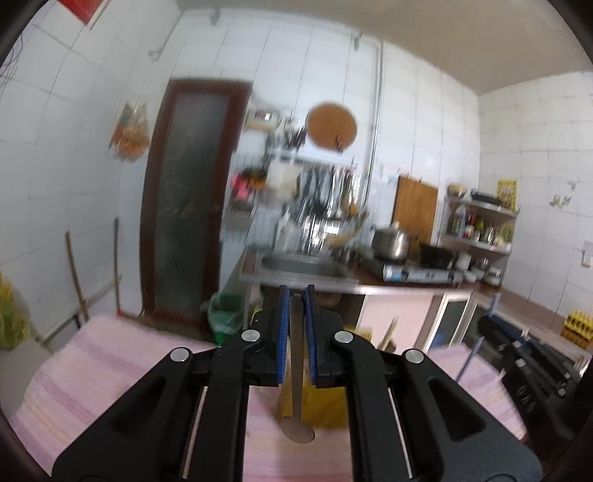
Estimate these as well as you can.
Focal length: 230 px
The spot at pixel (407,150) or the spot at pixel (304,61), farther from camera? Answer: The spot at pixel (407,150).
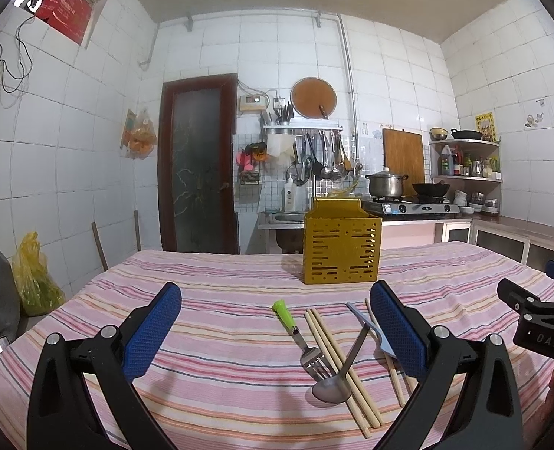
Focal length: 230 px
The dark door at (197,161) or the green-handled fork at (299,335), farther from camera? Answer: The dark door.
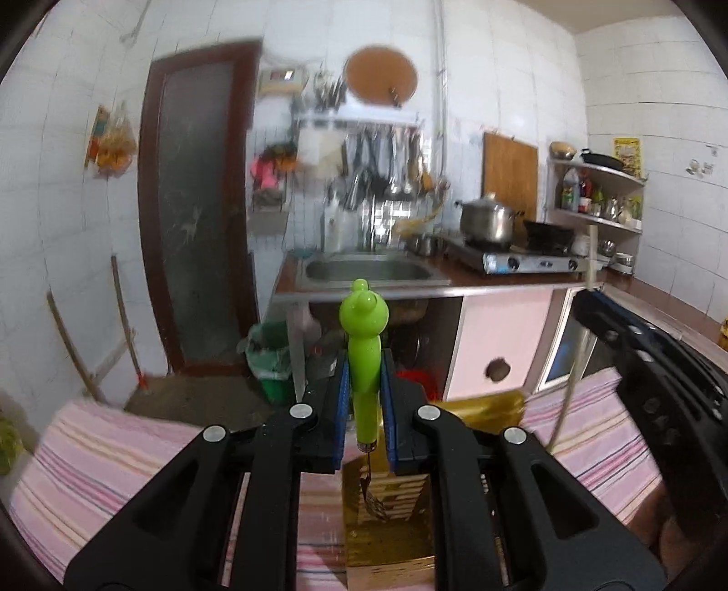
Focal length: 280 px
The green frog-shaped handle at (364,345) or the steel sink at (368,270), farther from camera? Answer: The steel sink.
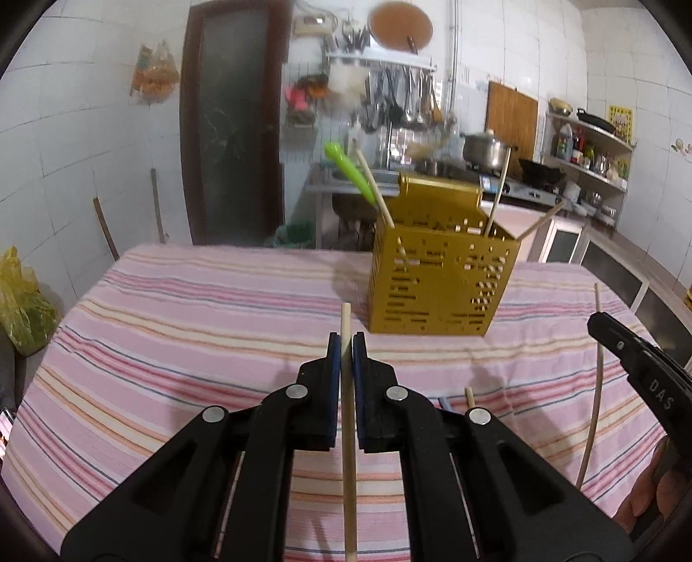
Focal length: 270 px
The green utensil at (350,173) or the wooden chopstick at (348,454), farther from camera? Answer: The green utensil.
